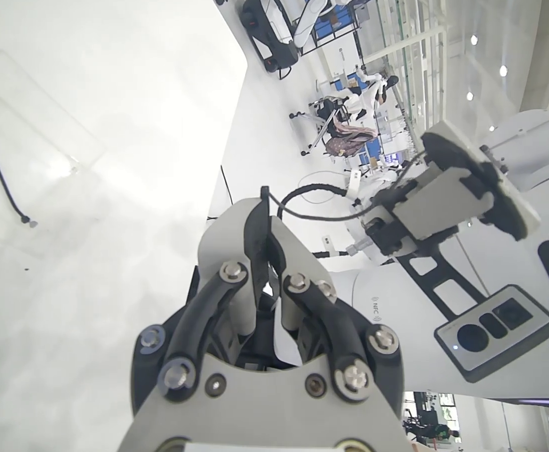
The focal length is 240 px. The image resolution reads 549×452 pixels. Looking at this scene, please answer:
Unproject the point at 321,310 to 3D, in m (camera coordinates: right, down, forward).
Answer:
(0.015, 0.027, 0.079)

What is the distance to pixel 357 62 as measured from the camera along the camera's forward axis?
4.331 metres

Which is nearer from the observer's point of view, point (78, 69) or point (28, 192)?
point (28, 192)

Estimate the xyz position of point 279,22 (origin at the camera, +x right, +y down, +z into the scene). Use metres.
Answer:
(0.046, -1.953, 2.149)

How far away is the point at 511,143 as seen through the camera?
0.367 m

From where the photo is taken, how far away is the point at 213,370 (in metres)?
0.063

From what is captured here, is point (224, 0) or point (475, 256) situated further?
point (224, 0)

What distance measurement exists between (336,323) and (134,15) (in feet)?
1.425

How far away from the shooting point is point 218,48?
470 millimetres

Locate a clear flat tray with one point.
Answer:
(67, 134)

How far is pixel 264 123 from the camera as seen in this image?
231.4cm

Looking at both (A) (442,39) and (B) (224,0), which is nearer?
(B) (224,0)

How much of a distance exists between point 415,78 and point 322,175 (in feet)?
11.721

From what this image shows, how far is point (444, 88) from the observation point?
4811 millimetres

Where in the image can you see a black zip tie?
(320, 218)

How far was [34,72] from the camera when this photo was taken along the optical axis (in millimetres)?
182

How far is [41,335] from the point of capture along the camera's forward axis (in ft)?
0.543

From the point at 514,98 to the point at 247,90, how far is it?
486.9 cm

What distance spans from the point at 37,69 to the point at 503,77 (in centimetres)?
620.2
